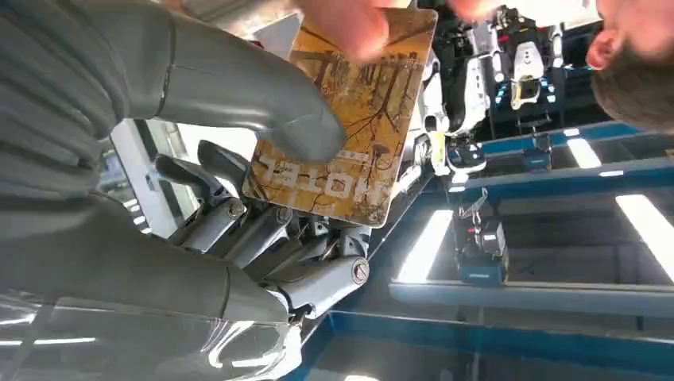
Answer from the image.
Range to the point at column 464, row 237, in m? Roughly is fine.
It's 2.19 meters away.

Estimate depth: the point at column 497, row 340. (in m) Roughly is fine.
Approximately 2.15 meters.

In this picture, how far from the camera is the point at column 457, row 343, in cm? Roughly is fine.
Somewhere near 228 centimeters.

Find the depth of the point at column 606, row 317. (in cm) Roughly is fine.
I'd estimate 205 centimeters.

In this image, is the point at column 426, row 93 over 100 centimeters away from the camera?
yes

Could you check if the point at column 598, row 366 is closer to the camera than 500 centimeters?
yes

